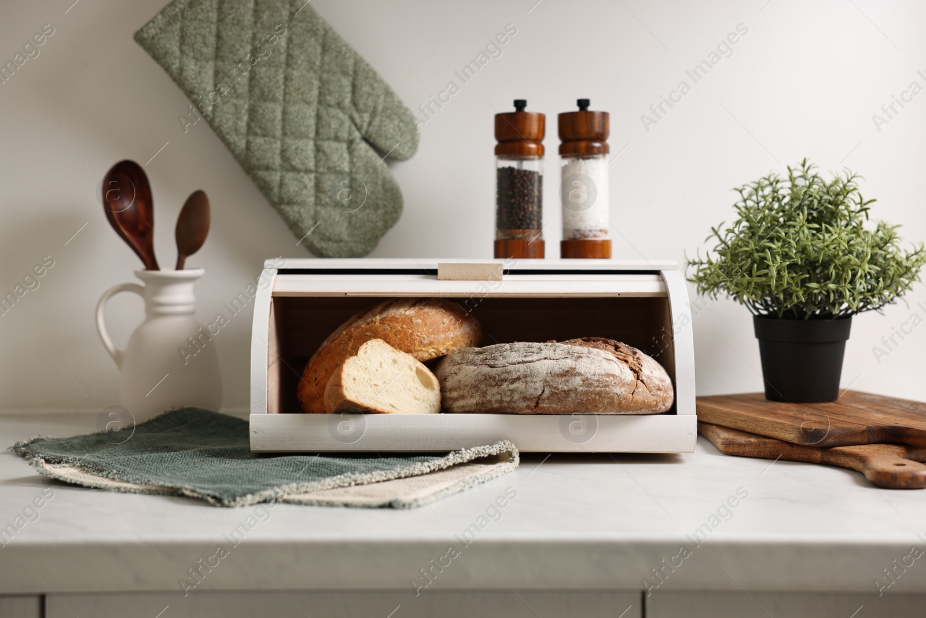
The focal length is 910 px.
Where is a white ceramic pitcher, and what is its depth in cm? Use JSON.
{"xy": [165, 348], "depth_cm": 92.8}
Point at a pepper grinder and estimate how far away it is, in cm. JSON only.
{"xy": [583, 182], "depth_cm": 90.7}
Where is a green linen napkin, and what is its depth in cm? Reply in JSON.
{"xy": [248, 474], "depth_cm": 72.2}
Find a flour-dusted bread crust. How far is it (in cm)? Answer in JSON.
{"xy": [541, 381], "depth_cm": 76.7}
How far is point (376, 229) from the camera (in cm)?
100.1
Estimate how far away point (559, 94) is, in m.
1.025
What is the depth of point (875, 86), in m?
1.025
